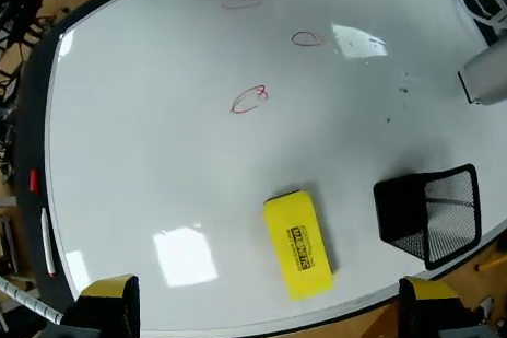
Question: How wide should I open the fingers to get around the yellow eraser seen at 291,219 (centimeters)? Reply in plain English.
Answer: A grasp on the yellow eraser seen at 291,219 requires a jaw opening of about 4.8 cm.

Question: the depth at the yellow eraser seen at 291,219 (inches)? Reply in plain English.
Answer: From the viewpoint of this photo, the yellow eraser seen at 291,219 is 8.7 in away.

